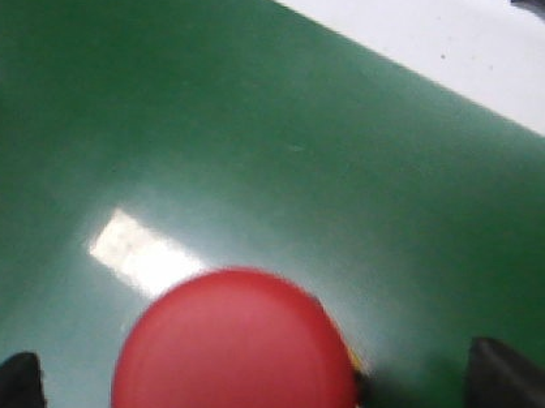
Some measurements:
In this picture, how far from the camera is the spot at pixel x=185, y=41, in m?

0.200 m

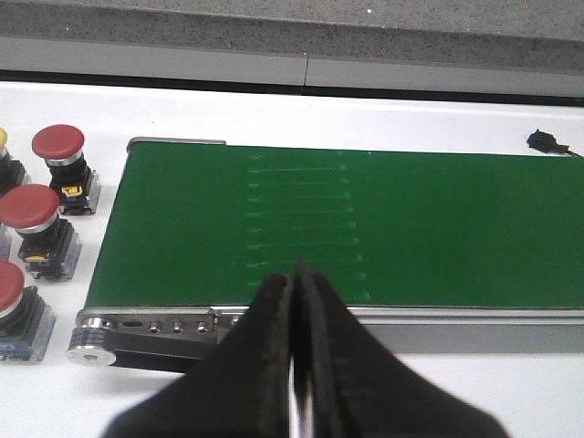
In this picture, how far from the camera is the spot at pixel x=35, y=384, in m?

0.305 m

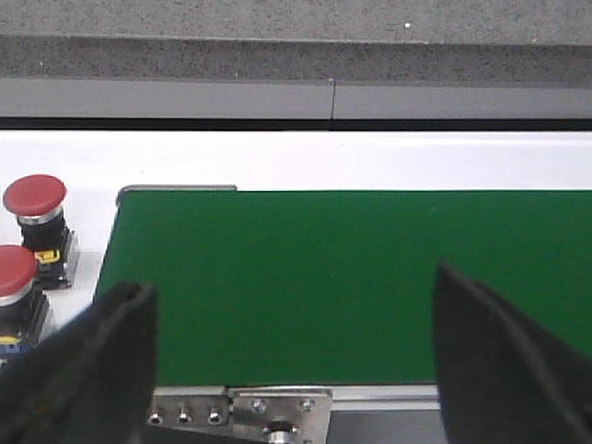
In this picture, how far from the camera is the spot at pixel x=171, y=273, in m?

0.381 m

